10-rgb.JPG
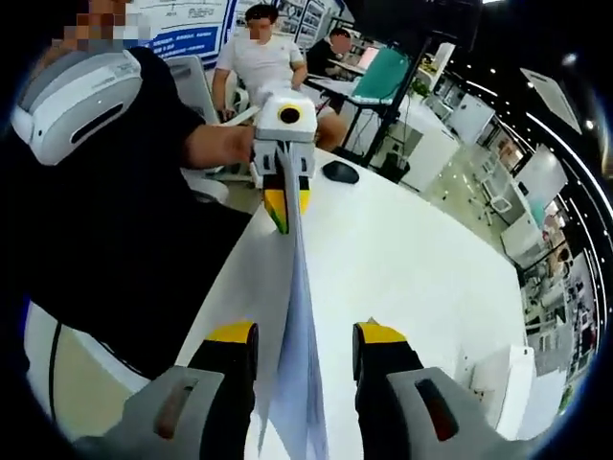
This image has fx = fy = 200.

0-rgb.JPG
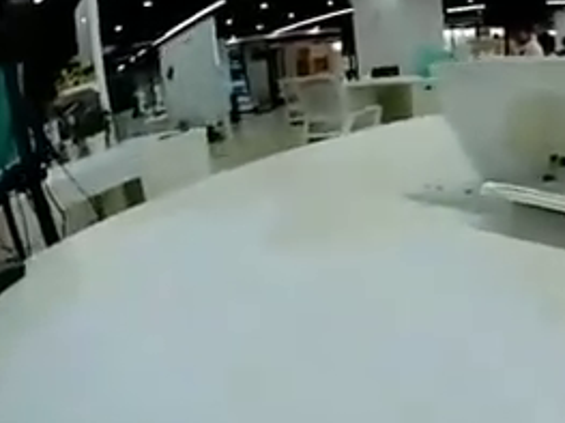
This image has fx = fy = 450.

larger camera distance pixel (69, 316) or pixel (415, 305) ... Pixel (69, 316)
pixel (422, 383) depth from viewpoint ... 0.19 m
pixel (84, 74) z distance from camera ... 3.26 m
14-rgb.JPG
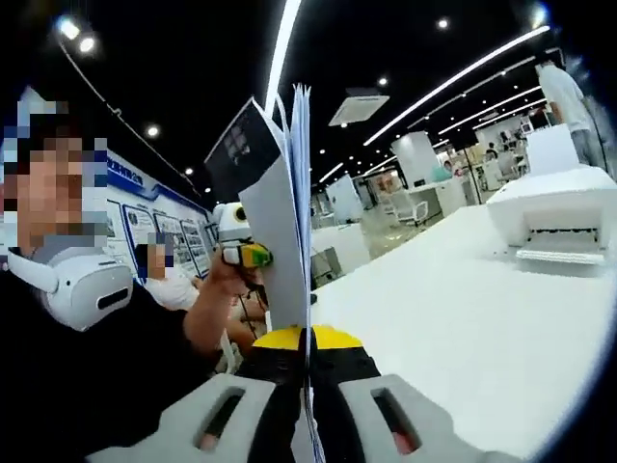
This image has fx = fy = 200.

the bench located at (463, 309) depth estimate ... 0.28 m
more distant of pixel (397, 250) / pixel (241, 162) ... Pixel (241, 162)
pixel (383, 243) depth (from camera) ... 3.72 m
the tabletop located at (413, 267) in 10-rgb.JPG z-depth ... 0.42 m
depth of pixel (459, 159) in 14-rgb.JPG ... 3.27 m
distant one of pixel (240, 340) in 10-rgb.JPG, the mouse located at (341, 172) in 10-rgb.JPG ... The mouse located at (341, 172) in 10-rgb.JPG
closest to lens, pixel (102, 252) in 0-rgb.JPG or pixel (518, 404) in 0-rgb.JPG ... Pixel (518, 404) in 0-rgb.JPG
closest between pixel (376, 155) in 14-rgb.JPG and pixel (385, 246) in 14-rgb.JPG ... Pixel (385, 246) in 14-rgb.JPG
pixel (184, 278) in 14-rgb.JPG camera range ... 1.21 m
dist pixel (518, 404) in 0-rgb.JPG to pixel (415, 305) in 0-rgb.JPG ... 0.11 m
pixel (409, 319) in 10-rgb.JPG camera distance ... 0.34 m
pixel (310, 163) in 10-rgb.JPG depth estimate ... 0.24 m
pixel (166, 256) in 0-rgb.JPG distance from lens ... 0.46 m
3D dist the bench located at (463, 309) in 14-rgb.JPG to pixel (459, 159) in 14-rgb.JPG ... 4.59 m
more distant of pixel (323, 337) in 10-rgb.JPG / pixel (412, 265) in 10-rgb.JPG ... Pixel (412, 265) in 10-rgb.JPG
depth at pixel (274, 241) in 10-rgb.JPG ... 0.37 m
